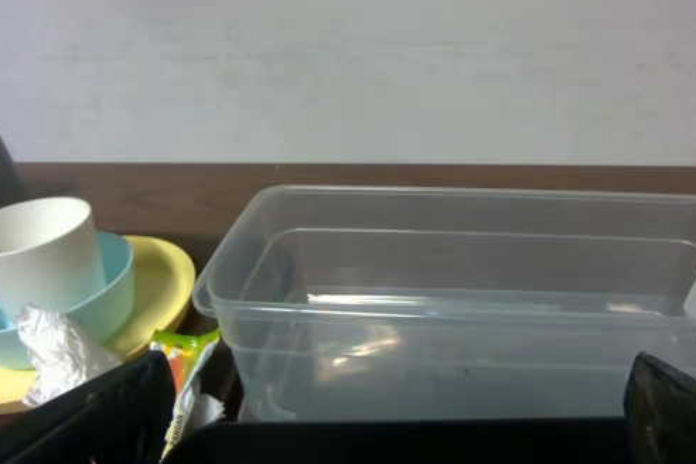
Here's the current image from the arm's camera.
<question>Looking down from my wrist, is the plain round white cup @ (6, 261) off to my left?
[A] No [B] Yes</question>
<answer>[B] Yes</answer>
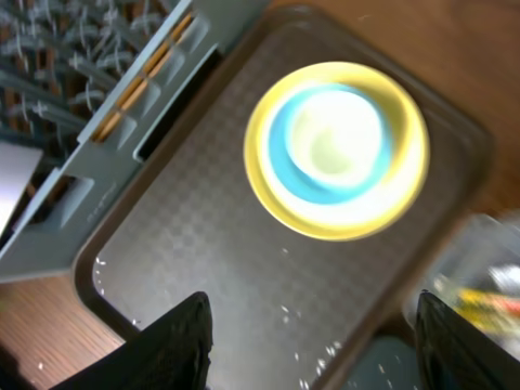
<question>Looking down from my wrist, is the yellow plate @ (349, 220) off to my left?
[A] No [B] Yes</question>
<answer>[A] No</answer>
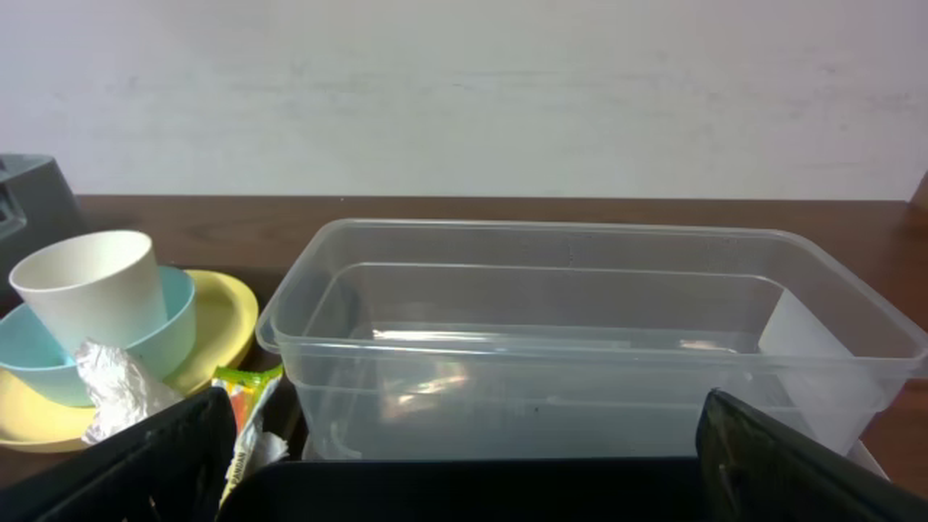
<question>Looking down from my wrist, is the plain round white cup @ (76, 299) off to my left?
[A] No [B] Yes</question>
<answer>[B] Yes</answer>
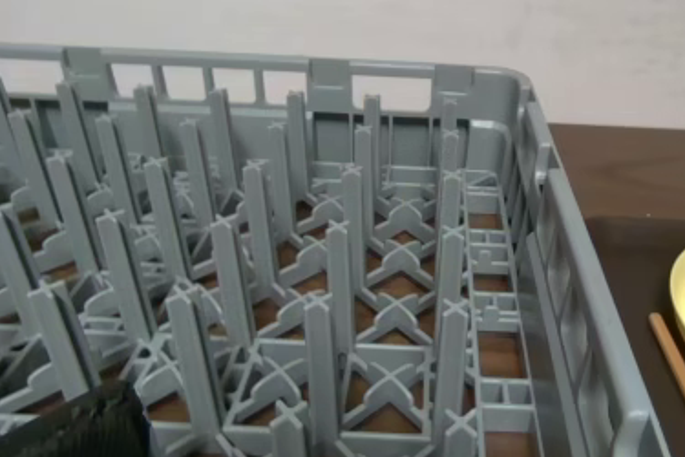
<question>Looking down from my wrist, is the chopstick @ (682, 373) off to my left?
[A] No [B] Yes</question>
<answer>[A] No</answer>
